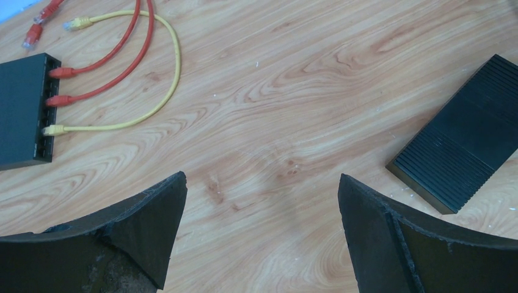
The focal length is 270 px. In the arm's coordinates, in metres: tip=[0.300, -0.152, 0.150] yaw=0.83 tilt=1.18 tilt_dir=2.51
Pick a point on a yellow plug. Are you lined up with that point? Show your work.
Yellow plug: pixel (80, 22)
Spot straight below the gripper: (293, 200)
Offset right in the image ≈ -0.314 m
Offset up in the image ≈ 0.265 m
Image right, in the arm's axes = (cos(yaw), sin(yaw)) = (cos(0.83), sin(0.83)) = (0.675, 0.738)
Image up, in the arm's axes = (-sin(yaw), cos(yaw)) = (-0.738, 0.675)
Move = offset right * image right + offset up * image up = -0.314 * (0.675, 0.738) + 0.265 * (-0.738, 0.675) = (-0.408, -0.053) m
Goal = tip + move = (0.300, -0.152) + (-0.408, -0.053) = (-0.108, -0.205) m
Distance to move = sqrt((-0.408)^2 + (-0.053)^2) = 0.411 m
Lined up (within 0.02 m)? 0.411 >= 0.02, so no
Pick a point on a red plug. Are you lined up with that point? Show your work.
Red plug: pixel (58, 101)
Spot straight below the gripper: (293, 200)
Offset right in the image ≈ -0.322 m
Offset up in the image ≈ 0.136 m
Image right, in the arm's axes = (cos(yaw), sin(yaw)) = (cos(0.83), sin(0.83)) = (0.675, 0.738)
Image up, in the arm's axes = (-sin(yaw), cos(yaw)) = (-0.738, 0.675)
Move = offset right * image right + offset up * image up = -0.322 * (0.675, 0.738) + 0.136 * (-0.738, 0.675) = (-0.318, -0.146) m
Goal = tip + move = (0.300, -0.152) + (-0.318, -0.146) = (-0.018, -0.298) m
Distance to move = sqrt((-0.318)^2 + (-0.146)^2) = 0.350 m
Lined up (within 0.02 m)? 0.350 >= 0.02, so no
